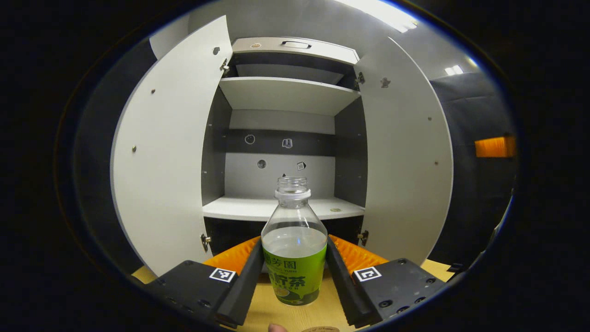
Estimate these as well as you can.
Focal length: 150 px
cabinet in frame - True.
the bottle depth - 10 cm.
